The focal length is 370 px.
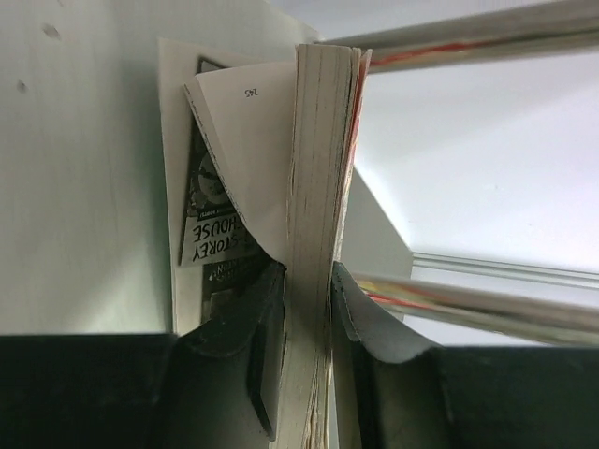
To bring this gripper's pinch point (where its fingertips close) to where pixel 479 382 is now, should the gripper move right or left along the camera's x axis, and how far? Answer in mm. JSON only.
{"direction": "right", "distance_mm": 17}

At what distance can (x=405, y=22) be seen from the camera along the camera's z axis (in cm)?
28.3

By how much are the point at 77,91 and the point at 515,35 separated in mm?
205

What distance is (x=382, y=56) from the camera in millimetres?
223

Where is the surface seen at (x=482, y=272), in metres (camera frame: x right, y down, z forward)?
(0.434, 0.116, 0.885)

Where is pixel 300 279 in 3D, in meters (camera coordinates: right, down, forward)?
(-0.001, 0.019, 0.126)

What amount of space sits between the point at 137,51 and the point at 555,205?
0.577m

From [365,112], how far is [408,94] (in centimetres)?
5.9

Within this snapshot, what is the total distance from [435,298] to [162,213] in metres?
0.174

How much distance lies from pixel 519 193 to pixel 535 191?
0.067 ft

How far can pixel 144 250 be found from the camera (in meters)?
0.141

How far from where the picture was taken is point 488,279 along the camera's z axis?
88.0 cm

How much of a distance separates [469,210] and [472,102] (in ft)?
0.978

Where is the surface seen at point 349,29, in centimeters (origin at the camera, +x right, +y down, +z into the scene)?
(3.7, -16.2, 30.0)

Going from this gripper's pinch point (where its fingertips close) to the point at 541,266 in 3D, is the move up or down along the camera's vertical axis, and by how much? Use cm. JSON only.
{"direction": "down", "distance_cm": 7.3}

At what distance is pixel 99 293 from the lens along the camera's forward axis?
128 millimetres

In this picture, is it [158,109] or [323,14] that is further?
[323,14]

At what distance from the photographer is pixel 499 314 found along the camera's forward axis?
21.7cm

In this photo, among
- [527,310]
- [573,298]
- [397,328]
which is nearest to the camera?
[397,328]

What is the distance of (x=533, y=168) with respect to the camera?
1.464 ft

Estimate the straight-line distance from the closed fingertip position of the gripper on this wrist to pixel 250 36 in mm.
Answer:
126

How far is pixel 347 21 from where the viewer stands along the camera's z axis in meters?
0.292

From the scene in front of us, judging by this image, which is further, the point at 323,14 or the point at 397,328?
the point at 323,14

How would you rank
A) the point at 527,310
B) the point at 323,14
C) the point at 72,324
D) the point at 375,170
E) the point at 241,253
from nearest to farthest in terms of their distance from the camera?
the point at 72,324
the point at 241,253
the point at 527,310
the point at 323,14
the point at 375,170

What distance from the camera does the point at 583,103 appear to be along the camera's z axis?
325 mm

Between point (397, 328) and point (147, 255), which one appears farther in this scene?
point (147, 255)

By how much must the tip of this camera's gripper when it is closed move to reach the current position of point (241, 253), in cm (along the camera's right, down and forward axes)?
(-2.9, -0.7, 1.3)
